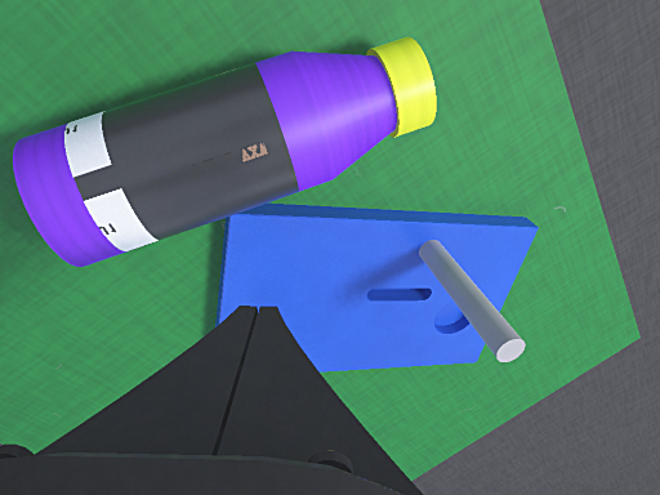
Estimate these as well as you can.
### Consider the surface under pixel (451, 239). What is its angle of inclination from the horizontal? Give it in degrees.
0 degrees

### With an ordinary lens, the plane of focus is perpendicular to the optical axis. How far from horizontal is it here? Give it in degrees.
36 degrees

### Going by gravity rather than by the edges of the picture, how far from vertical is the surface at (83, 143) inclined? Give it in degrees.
31 degrees

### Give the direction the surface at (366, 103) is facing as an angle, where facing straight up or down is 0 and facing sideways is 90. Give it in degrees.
26 degrees

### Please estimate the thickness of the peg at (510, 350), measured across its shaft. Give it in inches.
0.4 inches

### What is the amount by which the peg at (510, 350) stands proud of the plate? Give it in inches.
2.6 inches

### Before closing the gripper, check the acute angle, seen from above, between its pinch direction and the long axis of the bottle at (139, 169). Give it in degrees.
14 degrees

